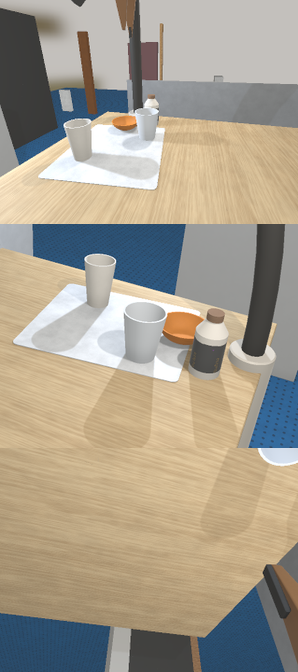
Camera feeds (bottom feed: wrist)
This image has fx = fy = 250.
Q1. Estimate, in the real 3D scene, the distance from the point at (x=278, y=642) to the point at (x=87, y=599).
[A] 70.1 cm [B] 37.4 cm
A1. A

Q2. Straight-line distance, the point at (x=282, y=547) to the point at (x=61, y=606)?
[A] 28.1 cm [B] 57.7 cm
A2. B

Q3. Which lies at the greater depth: the point at (x=122, y=648) or the point at (x=62, y=623)?
[A] the point at (x=122, y=648) [B] the point at (x=62, y=623)
A3. B

Q4. Could you estimate how far the point at (x=87, y=599) is from the camera?
[A] 42.5 cm [B] 69.1 cm
A4. B

Q5. What is the depth value of the point at (x=282, y=547)?
[A] 53.5 cm [B] 109.4 cm [C] 37.4 cm [D] 76.5 cm
A5. A

Q6. What's the as-the-crow-flies distance from the point at (x=122, y=648) to the point at (x=58, y=450)?
[A] 142.0 cm [B] 279.2 cm [C] 72.3 cm
A6. A

